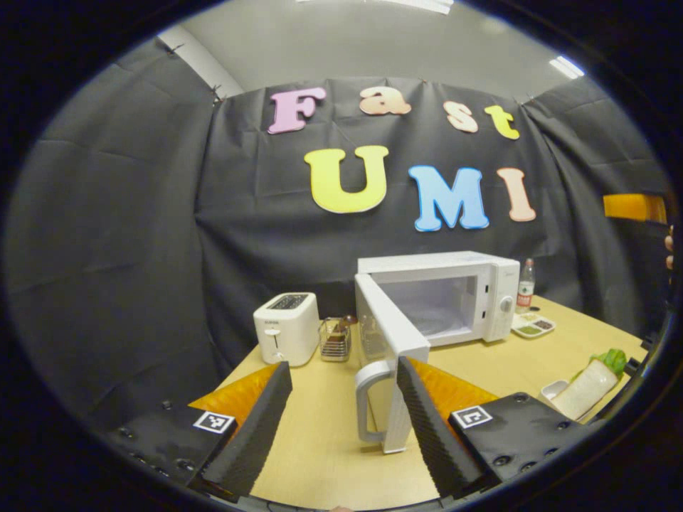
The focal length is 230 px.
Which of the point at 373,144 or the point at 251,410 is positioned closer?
the point at 251,410

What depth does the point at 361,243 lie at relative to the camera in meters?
0.876

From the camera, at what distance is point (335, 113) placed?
88.5 cm

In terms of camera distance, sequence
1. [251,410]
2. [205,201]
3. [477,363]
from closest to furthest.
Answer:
1. [251,410]
2. [477,363]
3. [205,201]

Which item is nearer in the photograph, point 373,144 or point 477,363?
point 477,363

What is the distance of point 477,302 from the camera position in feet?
1.723

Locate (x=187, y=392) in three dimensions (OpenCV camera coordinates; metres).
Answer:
(-0.597, 0.600, 0.572)

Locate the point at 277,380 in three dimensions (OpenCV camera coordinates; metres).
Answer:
(-0.037, 0.084, 0.112)

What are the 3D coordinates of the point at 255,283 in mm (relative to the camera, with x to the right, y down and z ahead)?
(-348, 124, 865)

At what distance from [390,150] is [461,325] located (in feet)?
2.700

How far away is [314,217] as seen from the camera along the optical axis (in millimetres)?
861

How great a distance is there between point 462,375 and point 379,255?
58.7 cm

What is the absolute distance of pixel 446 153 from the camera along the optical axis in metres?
0.875

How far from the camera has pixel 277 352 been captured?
529 mm

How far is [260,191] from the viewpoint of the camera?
33.78 inches

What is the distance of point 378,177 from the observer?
34.16 inches

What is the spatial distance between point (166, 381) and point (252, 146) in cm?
116.0

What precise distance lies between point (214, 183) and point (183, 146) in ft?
0.894

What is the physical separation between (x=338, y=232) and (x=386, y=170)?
1.189ft

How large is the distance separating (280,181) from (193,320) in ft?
2.396

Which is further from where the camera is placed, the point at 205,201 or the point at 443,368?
the point at 205,201

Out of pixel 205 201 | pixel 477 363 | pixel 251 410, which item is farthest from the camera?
pixel 205 201

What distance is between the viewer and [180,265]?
0.716 meters
